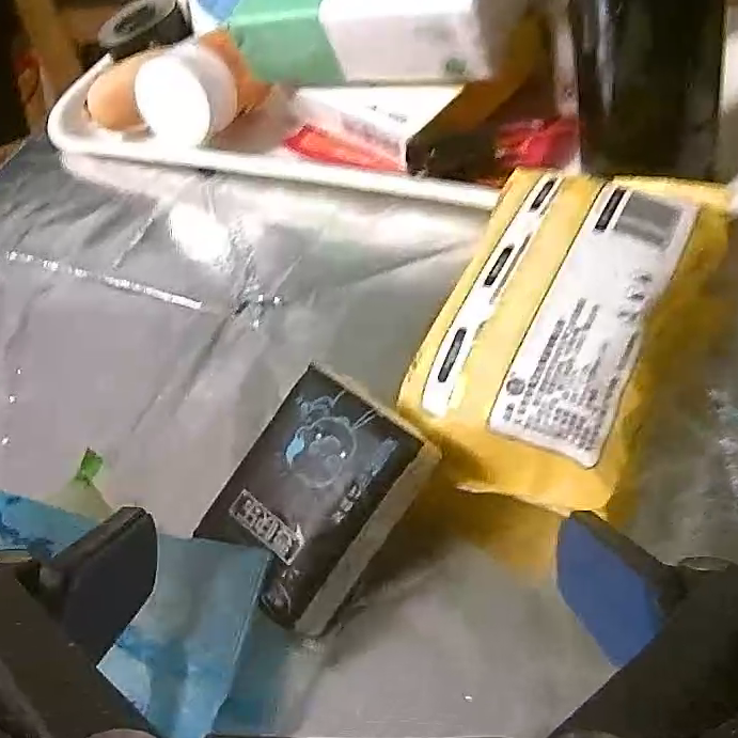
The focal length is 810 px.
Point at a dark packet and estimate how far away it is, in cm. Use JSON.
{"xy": [323, 491], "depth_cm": 23.6}
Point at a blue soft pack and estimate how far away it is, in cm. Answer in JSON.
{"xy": [189, 614], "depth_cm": 22.7}
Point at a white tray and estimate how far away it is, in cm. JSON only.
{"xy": [253, 155], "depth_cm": 41.7}
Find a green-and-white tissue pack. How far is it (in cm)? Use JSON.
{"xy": [381, 0], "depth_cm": 33.4}
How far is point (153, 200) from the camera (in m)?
0.424
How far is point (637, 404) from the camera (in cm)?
23.8
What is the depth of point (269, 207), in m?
0.397
